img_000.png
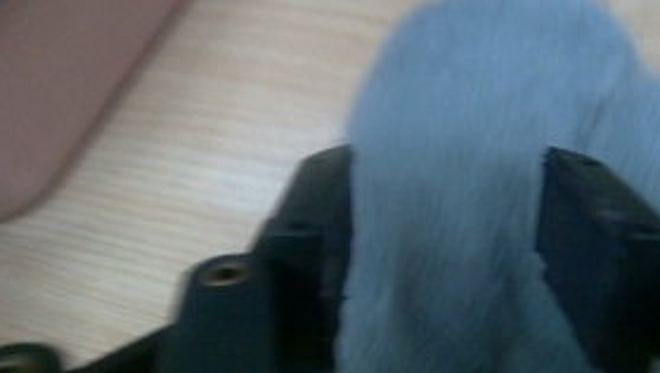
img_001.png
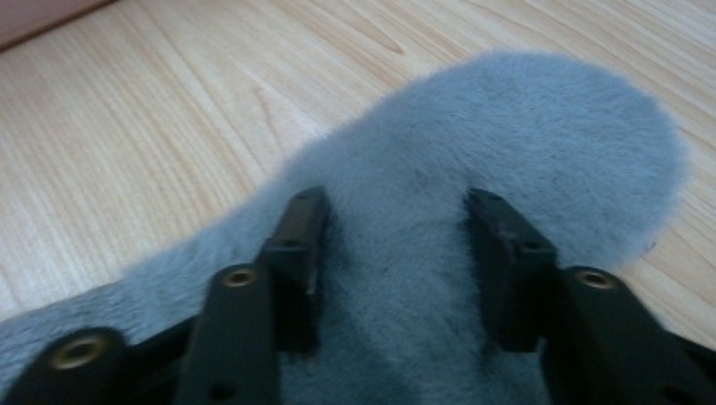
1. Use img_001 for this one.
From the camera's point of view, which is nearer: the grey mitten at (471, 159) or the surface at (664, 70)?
The grey mitten at (471, 159)
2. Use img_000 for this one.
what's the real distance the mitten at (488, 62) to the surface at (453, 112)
3.1 cm
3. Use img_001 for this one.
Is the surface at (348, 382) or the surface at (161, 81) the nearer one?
The surface at (348, 382)
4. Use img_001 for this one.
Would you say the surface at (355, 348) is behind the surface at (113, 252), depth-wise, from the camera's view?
No
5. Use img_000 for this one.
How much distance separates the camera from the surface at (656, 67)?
19.3 cm
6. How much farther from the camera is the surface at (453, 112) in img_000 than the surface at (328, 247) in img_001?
9.6 cm
